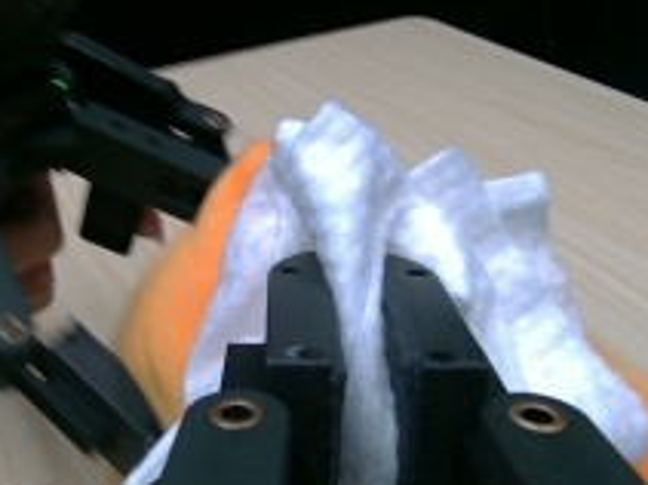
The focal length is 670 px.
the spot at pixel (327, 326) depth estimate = 81 millimetres
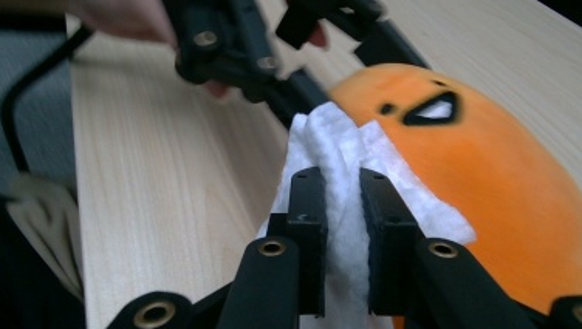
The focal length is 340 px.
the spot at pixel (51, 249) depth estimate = 253 millimetres
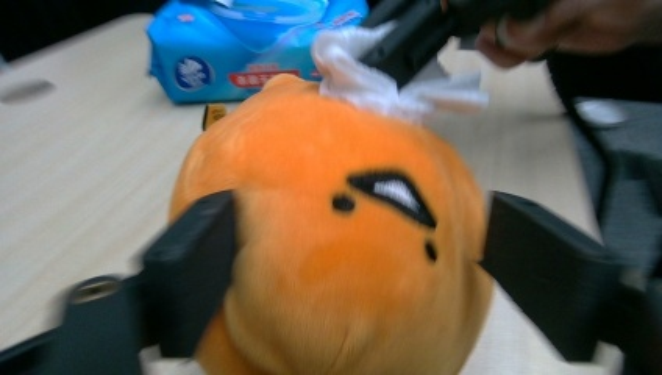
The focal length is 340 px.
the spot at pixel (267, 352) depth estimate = 79 millimetres
